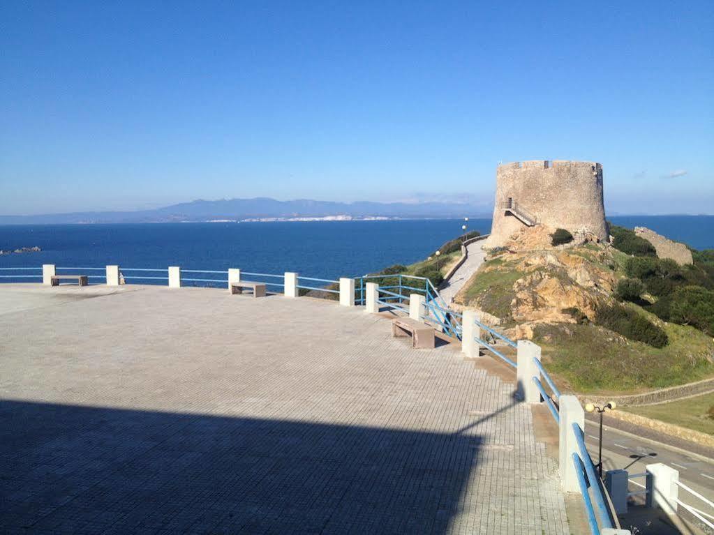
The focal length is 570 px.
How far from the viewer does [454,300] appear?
34.2 metres

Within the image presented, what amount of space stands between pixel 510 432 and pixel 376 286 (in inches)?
307

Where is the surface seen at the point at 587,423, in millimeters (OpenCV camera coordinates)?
(8293, 5604, 20469)

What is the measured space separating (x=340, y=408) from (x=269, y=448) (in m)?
1.48

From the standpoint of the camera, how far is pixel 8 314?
14297 mm

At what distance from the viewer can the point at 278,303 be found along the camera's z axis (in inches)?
628

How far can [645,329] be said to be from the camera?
29234 mm

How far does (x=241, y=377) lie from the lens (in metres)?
8.87

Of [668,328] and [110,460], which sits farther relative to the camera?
[668,328]

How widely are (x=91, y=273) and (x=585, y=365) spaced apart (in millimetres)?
63897

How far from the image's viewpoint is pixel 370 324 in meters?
12.8

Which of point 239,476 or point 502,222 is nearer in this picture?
point 239,476

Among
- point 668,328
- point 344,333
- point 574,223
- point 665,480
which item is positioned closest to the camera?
point 665,480

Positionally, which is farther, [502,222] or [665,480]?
[502,222]

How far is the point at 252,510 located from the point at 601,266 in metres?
36.5

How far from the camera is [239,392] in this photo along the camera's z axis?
26.8 ft

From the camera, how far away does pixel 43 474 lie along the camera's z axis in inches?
220

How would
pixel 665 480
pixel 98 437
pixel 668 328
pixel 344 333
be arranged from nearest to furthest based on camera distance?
pixel 98 437, pixel 665 480, pixel 344 333, pixel 668 328

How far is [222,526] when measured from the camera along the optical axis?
4621 mm

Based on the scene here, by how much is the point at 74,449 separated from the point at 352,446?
3.02 metres

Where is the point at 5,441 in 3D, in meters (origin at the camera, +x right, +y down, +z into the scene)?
(-3.93, 1.95, 6.36)

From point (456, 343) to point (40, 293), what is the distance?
13.9 m

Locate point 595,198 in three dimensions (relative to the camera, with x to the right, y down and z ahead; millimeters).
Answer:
(18631, -5409, 44500)
